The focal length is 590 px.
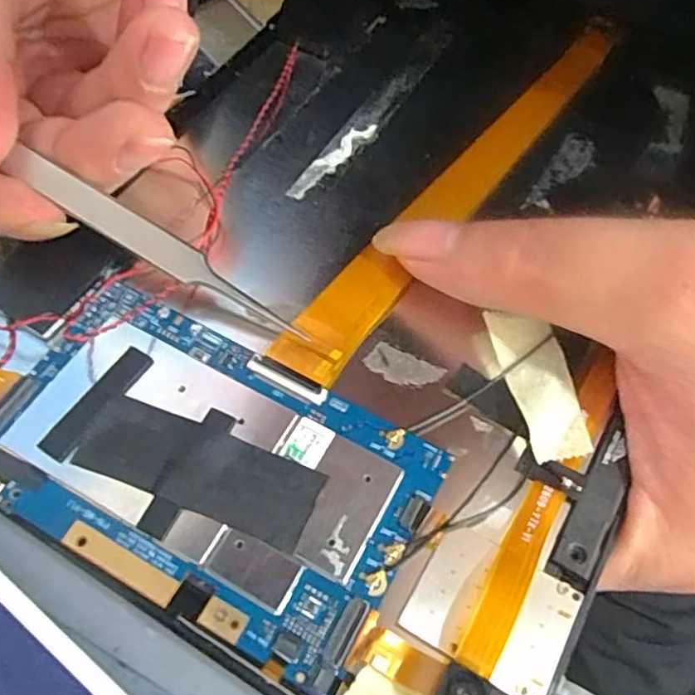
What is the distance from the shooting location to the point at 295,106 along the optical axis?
0.189 meters

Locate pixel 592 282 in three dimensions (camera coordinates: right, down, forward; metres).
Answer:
(0.050, -0.013, 0.126)

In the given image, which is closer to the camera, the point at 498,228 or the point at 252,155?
the point at 498,228

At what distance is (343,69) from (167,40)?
0.078 meters

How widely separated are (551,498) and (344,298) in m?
0.067

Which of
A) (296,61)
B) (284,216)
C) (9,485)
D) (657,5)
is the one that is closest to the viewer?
(9,485)

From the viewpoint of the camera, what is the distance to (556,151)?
0.612ft

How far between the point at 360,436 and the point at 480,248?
0.051 metres

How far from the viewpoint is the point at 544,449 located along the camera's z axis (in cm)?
13.1

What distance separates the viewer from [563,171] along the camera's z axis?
18.2cm

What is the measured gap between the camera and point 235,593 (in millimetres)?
112

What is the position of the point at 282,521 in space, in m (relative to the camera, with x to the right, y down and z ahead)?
(-0.013, 0.036, 0.118)

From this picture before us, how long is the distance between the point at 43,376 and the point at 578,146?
0.163 meters

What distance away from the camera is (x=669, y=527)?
0.122m

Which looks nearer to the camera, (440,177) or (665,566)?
(665,566)

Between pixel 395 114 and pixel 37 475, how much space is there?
145 millimetres

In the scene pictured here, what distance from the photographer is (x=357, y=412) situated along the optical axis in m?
0.134

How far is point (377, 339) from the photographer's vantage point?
0.147 m

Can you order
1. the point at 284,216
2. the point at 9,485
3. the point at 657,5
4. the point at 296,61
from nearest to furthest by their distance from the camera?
the point at 9,485 → the point at 284,216 → the point at 296,61 → the point at 657,5

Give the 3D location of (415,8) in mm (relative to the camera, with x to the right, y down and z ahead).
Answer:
(23, -116, 219)

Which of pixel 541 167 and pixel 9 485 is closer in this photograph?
pixel 9 485

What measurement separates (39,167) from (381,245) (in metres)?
0.085

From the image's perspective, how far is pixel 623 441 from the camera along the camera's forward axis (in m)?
0.133
